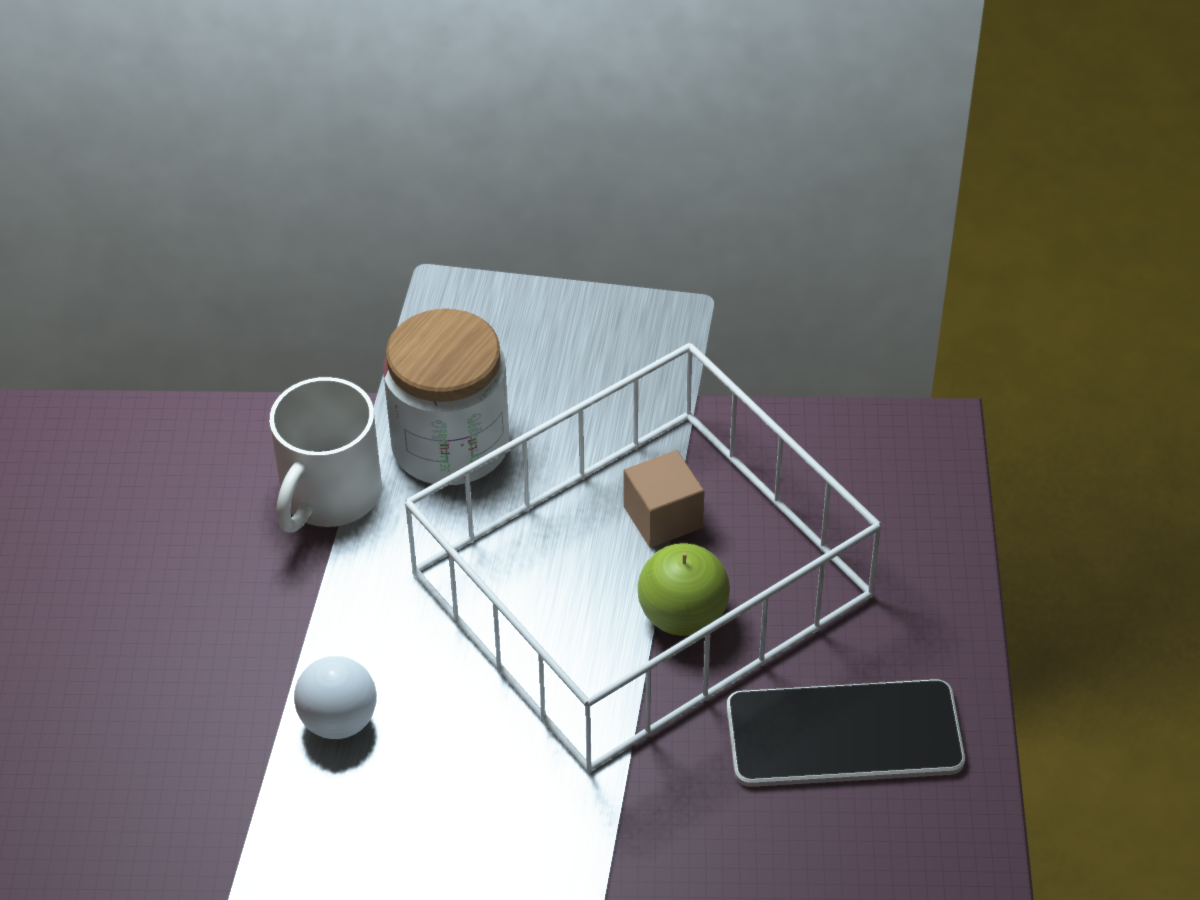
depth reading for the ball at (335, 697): 1.71 m
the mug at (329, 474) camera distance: 1.83 m
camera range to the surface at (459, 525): 1.88 m
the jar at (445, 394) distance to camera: 1.82 m
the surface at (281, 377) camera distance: 2.40 m
